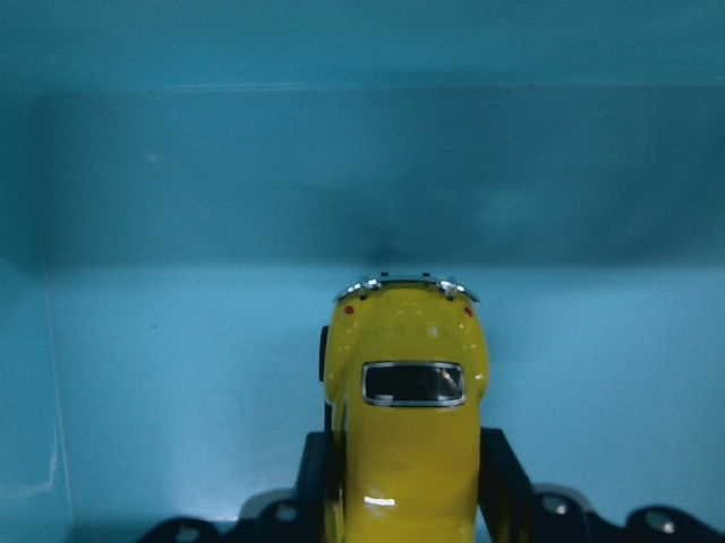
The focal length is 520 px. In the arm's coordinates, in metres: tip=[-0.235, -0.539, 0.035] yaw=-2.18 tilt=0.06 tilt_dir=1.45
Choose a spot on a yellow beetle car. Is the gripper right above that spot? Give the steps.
Yellow beetle car: pixel (403, 353)
Going straight down, the gripper lands at: (404, 464)
Error right in the picture ≈ 0.000 m
Error up in the picture ≈ 0.039 m
Picture right, in the arm's axes = (cos(yaw), sin(yaw)) = (cos(-2.18), sin(-2.18)) = (-0.572, -0.820)
Picture up, in the arm's axes = (-sin(yaw), cos(yaw)) = (0.820, -0.572)
Move = error right · picture right + error up · picture up = 0.000 · (-0.572, -0.820) + 0.039 · (0.820, -0.572) = (0.032, -0.022) m
Goal = tip + move = (-0.235, -0.539) + (0.032, -0.022) = (-0.203, -0.561) m
Length of the move = √(0.032² + (-0.022)²) = 0.039 m
Lined up (within 0.02 m)? 0.039 ≥ 0.02, so no
